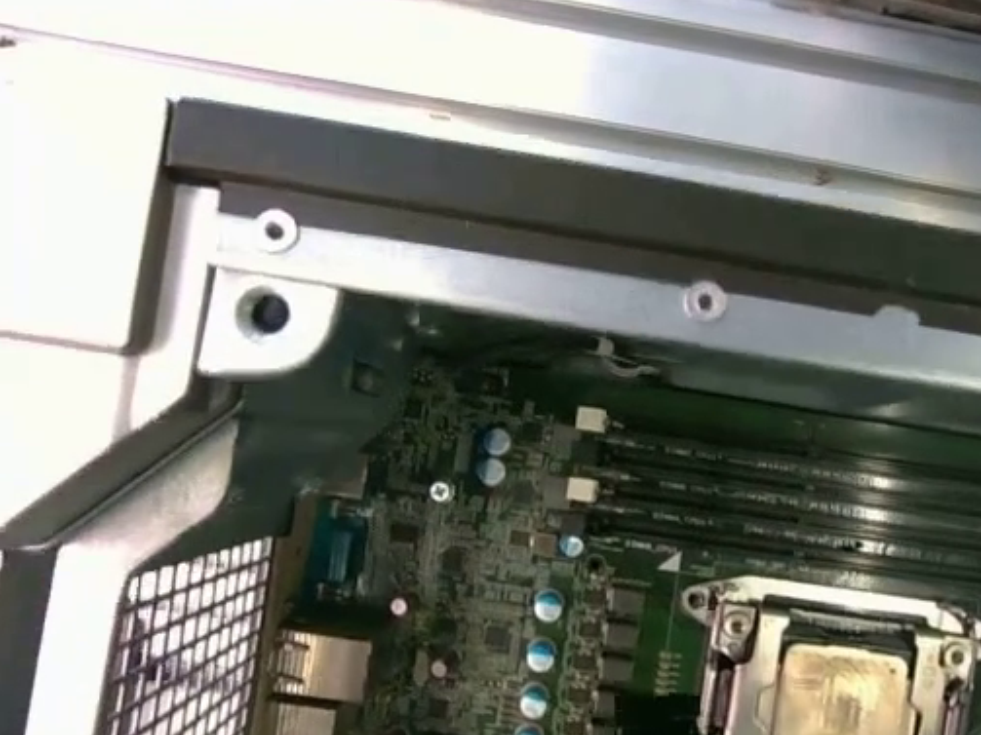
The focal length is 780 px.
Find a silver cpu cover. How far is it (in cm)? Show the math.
Pixel: (833, 683)
Endpoints: (706, 672), (968, 708)
Size in pixels = √((968 − 706)² + (708 − 672)²) = 264 px
Real size ≈ 8.2 cm
Depth = focal length × real size / size in pixels = 780 × 8.2 / 264 = 24.2 cm
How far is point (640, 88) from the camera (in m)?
0.27
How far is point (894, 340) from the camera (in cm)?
9.1
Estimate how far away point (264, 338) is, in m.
0.09
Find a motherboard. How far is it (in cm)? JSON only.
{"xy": [978, 624], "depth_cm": 24.0}
